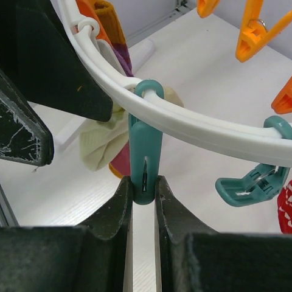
- Depth reading at pixel (x=34, y=207) in centimeters?
- approximately 46.8 centimetres
- At what distance from the camera does the teal clip at (x=145, y=152) appear in centimeters?
- approximately 11.2 centimetres
- Pixel (x=204, y=103) or pixel (x=91, y=75): which one is nearer the camera?
- pixel (x=91, y=75)
- Distance of pixel (x=147, y=32) from camera < 30 centimetres? (Y/N)
- N
